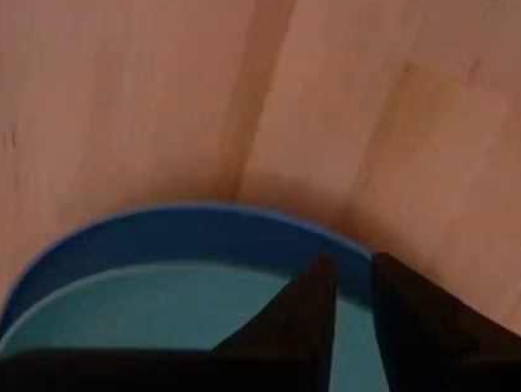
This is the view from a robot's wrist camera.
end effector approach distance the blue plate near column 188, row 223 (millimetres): 54
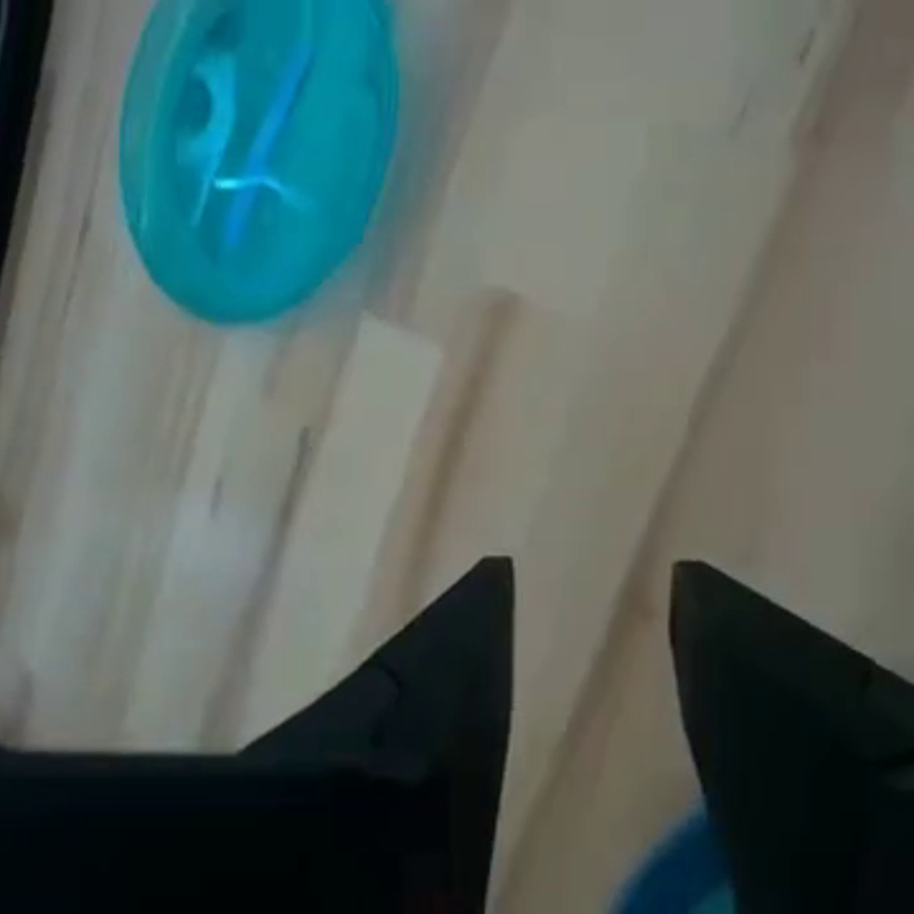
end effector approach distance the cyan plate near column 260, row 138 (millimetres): 255
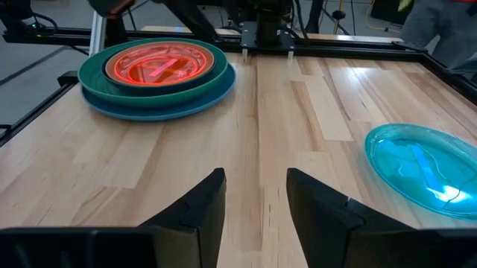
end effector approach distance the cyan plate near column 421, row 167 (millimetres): 174
